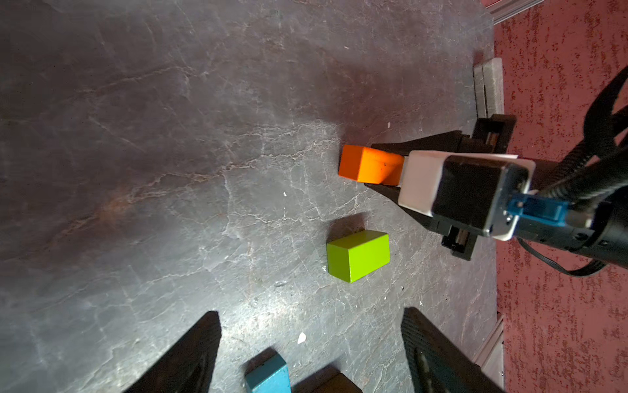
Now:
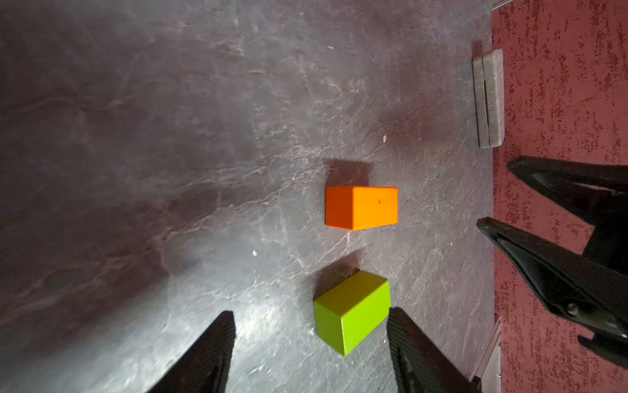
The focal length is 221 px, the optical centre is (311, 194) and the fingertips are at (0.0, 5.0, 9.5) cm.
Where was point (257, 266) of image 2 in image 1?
[286, 204]
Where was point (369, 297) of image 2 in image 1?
[371, 241]
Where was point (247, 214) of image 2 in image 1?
[280, 164]
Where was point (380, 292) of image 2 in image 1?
[381, 240]
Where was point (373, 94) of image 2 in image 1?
[379, 87]
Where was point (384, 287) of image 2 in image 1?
[384, 238]
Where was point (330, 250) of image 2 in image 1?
[341, 206]
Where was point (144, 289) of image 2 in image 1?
[214, 200]
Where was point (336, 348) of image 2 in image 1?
[344, 278]
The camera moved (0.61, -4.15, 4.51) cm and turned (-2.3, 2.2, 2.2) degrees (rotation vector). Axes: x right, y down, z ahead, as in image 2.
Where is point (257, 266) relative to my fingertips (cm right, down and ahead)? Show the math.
In image 1: (286, 204)
Lens distortion: small
Without the rotation = (286, 204) rotated by (2.3, -2.2, -2.2) degrees = (278, 196)
Parallax in y = 196 - 266 = -70 px
Pixels from centre = 196 - 194 = 2 px
Depth = (focal length * move down - pixels from centre * move ahead) / parallax = (221 * (-4.15) - 2 * 4.51) / (-70) = (-917.15 - 9.02) / (-70) = -926.17 / (-70) = 13.2 cm
Right of the camera ≈ -3.3 cm
Down from the camera ≈ 4.0 cm
Offset = (right, down, depth) - fingertips = (-3.3, 4.0, 13.2) - (0.0, 5.0, 9.5) = (-3.3, -1.0, 3.7) cm
Between the fingers? no
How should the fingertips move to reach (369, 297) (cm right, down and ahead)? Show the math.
In image 1: (371, 241)
Lens distortion: small
Without the rotation = (371, 241) rotated by (2.3, -2.2, -2.2) degrees = (363, 229)
Parallax in y = 229 - 297 = -68 px
Pixels from centre = 229 - 194 = 35 px
Depth = (focal length * move down - pixels from centre * move ahead) / parallax = (221 * (-4.15) - 35 * 4.51) / (-68) = (-917.15 - 157.85) / (-68) = -1075 / (-68) = 15.8 cm
Right of the camera ≈ 4.1 cm
Down from the camera ≈ 6.9 cm
Offset = (right, down, depth) - fingertips = (4.1, 6.9, 15.8) - (0.0, 5.0, 9.5) = (4.1, 1.9, 6.3) cm
Between the fingers? no
